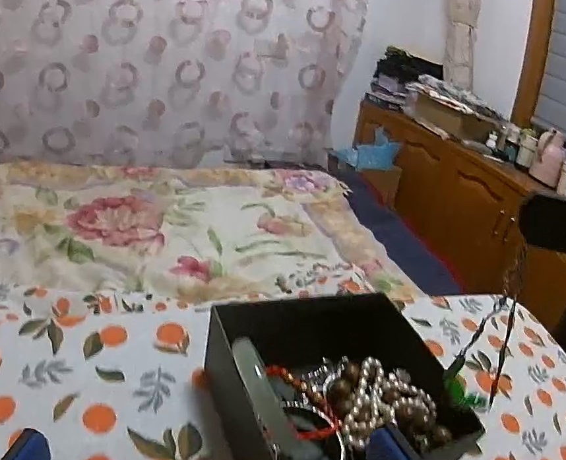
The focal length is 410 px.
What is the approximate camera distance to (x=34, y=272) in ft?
2.393

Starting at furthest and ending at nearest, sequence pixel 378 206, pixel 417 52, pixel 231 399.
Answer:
pixel 417 52 → pixel 378 206 → pixel 231 399

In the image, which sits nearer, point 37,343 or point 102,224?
point 37,343

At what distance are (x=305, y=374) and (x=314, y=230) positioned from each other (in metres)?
0.871

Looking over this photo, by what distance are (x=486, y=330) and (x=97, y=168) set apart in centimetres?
122.8

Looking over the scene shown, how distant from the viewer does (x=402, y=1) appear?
2.019m

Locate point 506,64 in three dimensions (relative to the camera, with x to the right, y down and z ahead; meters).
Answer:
(1.174, -0.906, 1.751)

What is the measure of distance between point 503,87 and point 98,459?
7.336 ft

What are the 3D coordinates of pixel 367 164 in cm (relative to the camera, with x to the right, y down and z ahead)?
(40.7, -32.5, 191.8)

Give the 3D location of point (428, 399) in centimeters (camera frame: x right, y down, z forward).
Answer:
(9.6, 10.0, 22.8)

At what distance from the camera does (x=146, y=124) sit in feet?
6.225

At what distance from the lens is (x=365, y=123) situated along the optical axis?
224.3 centimetres

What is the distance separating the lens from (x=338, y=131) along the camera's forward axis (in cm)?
230.2

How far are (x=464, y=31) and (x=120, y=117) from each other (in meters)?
1.828

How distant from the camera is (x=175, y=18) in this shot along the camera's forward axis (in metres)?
1.707

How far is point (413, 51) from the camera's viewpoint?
216.6 cm

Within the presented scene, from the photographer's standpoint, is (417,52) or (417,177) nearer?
(417,177)

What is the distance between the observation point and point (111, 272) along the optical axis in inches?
30.45

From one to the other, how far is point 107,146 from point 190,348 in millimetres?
1848

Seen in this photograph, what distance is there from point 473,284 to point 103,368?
1.588 metres

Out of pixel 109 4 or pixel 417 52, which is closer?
pixel 109 4

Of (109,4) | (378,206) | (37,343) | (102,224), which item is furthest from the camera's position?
(109,4)

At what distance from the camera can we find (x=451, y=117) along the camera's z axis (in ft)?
5.493
